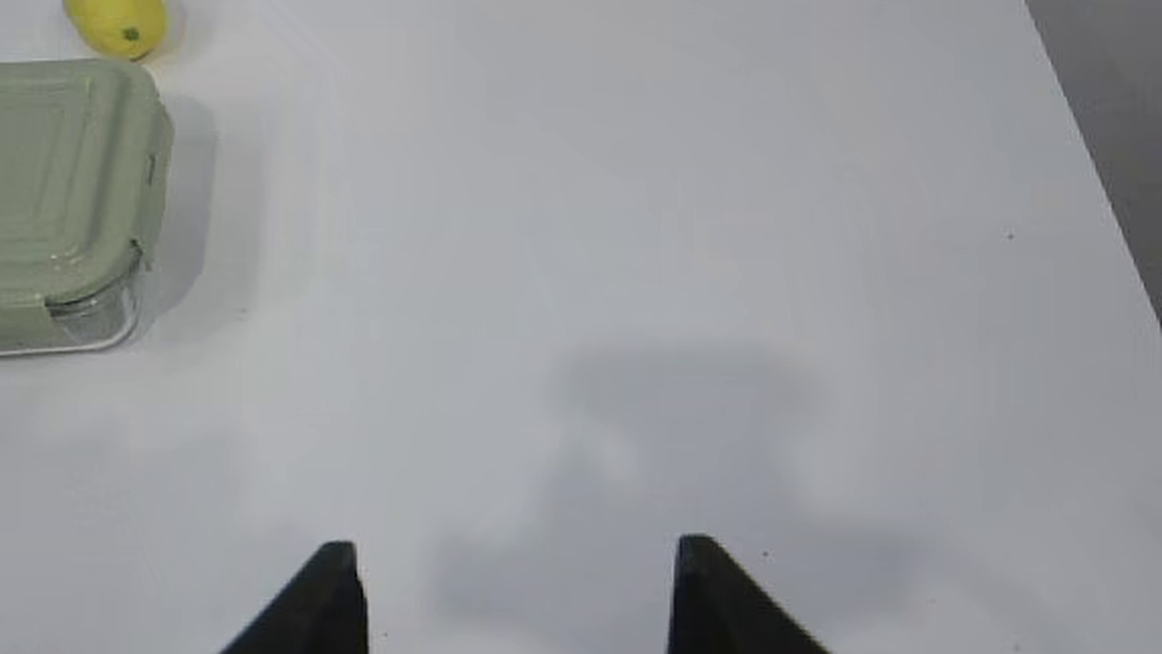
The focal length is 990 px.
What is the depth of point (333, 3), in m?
0.549
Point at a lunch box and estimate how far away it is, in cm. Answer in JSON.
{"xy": [19, 202], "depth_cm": 37.3}
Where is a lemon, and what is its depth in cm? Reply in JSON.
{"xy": [115, 1], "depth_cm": 50.4}
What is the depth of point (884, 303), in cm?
44.0
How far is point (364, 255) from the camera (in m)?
0.448
